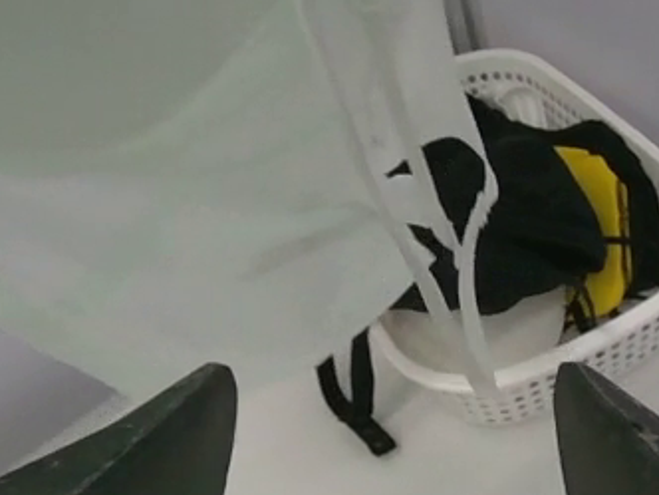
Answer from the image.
> Where along the depth axis is the spot at pixel (x=634, y=38), counting from the camera? A rough figure will do.
~567 millimeters
> How far off is the spot at pixel (x=471, y=450) from the spot at pixel (x=592, y=179)? A rough figure will do.
~210 millimeters
> Between the spot at pixel (x=128, y=436) and the spot at pixel (x=592, y=179), which is at greater depth?
The spot at pixel (x=592, y=179)
> Where along the depth axis is the spot at pixel (x=606, y=108), counting from the camera? A rough figure will do.
~583 millimeters
> Let me know the depth of the spot at pixel (x=241, y=404). A rough figure will do.
~614 millimeters
> Estimate the distance from the camera to the spot at pixel (x=632, y=362). A rough figure will do.
~497 millimeters
